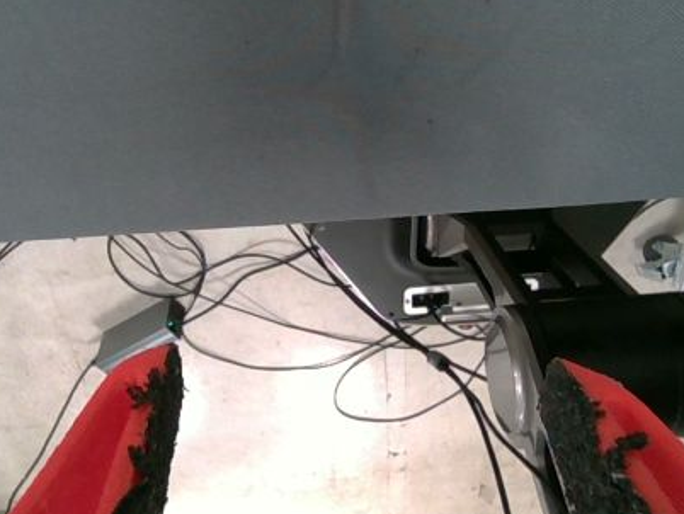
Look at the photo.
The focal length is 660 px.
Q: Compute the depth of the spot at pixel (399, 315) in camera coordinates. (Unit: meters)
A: I'd say 1.084 m.
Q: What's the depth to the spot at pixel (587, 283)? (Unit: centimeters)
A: Maybe 72.4 cm.
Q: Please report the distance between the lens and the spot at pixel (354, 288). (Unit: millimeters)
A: Depth: 1087 mm.
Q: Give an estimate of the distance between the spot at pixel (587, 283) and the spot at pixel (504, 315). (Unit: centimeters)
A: The distance is about 17.9 cm.
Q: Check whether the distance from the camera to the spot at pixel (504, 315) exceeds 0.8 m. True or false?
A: false
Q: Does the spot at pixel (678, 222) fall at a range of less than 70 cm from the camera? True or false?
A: false
